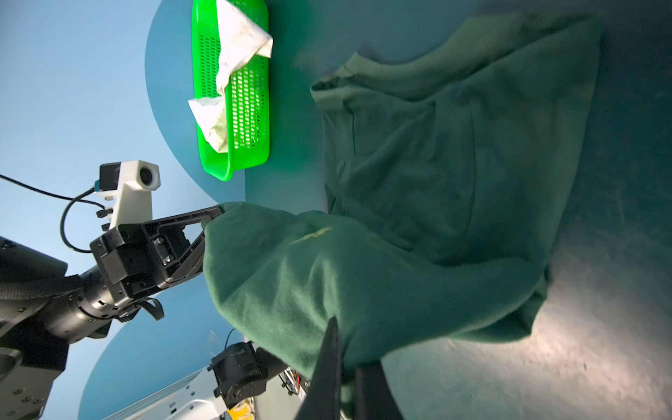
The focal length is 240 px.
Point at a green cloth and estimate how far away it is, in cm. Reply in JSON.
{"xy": [453, 133], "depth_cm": 21.4}
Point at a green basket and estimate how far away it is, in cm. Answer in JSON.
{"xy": [246, 92], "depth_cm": 44.5}
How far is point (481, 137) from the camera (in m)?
0.197
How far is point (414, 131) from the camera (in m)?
0.239
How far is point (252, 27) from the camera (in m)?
0.388
